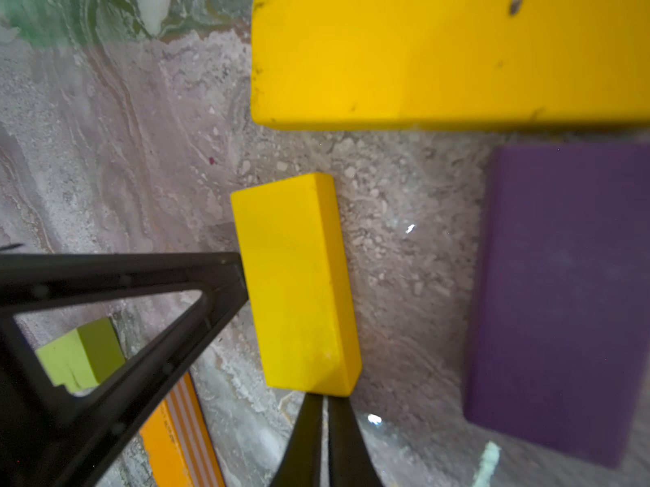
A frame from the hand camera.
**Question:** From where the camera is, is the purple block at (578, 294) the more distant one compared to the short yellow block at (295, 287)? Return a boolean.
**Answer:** False

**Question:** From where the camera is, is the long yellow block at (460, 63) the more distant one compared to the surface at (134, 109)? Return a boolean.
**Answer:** False

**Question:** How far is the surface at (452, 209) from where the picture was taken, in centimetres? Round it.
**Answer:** 7 cm.

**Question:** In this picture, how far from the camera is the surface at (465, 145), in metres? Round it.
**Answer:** 0.07 m.

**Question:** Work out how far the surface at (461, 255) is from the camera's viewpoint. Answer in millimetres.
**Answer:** 75 mm.

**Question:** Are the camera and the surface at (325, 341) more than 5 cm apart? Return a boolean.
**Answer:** True

